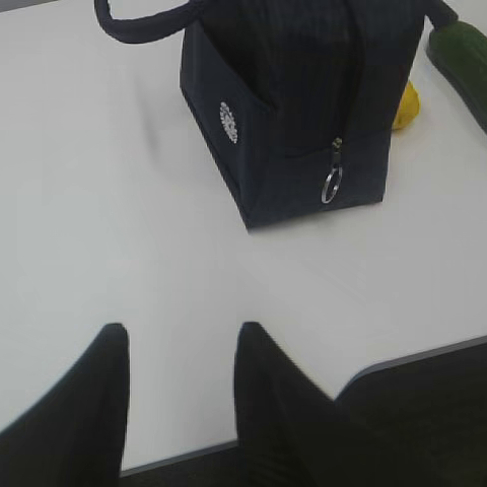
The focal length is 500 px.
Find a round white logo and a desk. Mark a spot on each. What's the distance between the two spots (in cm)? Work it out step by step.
Round white logo: at (229, 122), depth ≈ 40.4 cm
Desk: at (0, 203), depth ≈ 47.3 cm
Difference across the image ≈ 21.8 cm
Depth difference = 47.3 - 40.4 = 6.9 cm
Straight-line distance = sqrt(difference across the image^2 + depth difference^2) = sqrt(21.8^2 + 6.9^2) = 22.9 cm
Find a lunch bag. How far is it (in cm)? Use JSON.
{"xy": [293, 113], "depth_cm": 32.7}
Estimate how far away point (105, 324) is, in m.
0.387
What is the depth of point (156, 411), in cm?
34.3
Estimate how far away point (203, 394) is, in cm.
34.7
